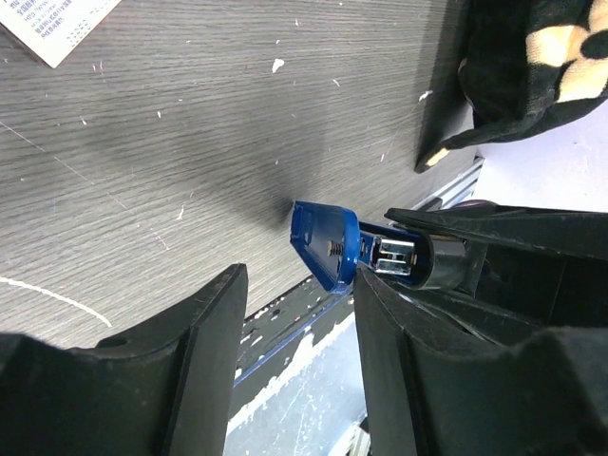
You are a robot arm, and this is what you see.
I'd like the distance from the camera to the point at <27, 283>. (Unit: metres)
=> 0.163 m
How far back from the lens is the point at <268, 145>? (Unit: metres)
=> 0.246 m
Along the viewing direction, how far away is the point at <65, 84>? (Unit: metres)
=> 0.144 m
